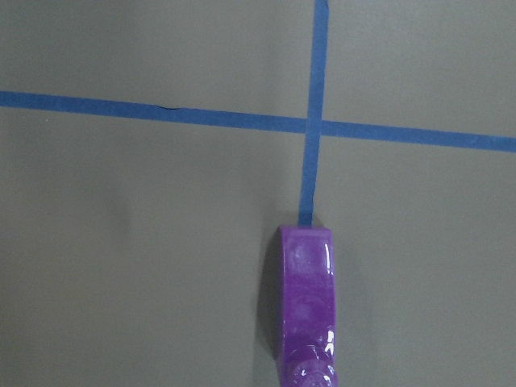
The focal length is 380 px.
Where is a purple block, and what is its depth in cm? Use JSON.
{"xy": [307, 330], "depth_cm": 21.9}
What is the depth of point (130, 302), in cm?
25.1
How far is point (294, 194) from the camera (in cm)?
25.2
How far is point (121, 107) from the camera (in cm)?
24.4
